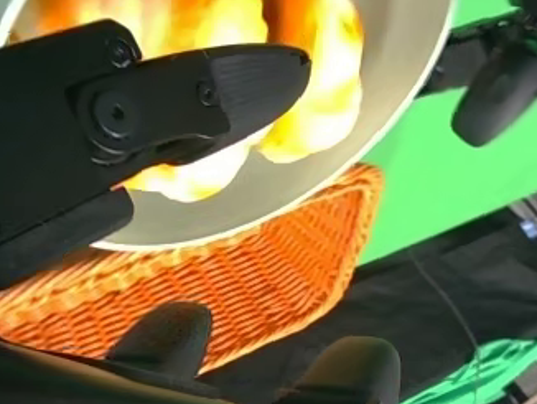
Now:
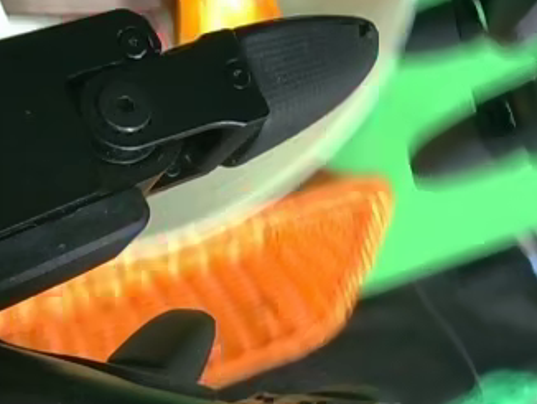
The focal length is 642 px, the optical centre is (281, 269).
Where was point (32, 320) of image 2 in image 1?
[43, 313]
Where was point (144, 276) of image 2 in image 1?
[148, 268]
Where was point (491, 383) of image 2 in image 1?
[488, 346]
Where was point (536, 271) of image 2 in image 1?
[528, 234]
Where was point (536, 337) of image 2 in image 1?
[530, 299]
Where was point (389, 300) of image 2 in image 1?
[385, 271]
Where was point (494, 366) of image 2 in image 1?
[491, 330]
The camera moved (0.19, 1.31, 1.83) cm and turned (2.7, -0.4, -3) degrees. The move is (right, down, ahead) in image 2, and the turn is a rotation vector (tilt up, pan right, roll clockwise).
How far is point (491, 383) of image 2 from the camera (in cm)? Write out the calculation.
Same point in image 1: (488, 346)
Lens distortion: small
Without the rotation = (488, 346) rotated by (-2.7, 0.4, 3) degrees = (489, 388)
Shift in y = 388 - 383 = 5 px, too small to triangulate
Depth ≈ 102.9 cm
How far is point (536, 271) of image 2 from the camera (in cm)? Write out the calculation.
Same point in image 1: (528, 234)
Lens distortion: small
Without the rotation = (528, 234) rotated by (-2.7, 0.4, 3) degrees = (534, 277)
Shift in y = 277 - 271 = 6 px, too small to triangulate
Depth ≈ 115.6 cm
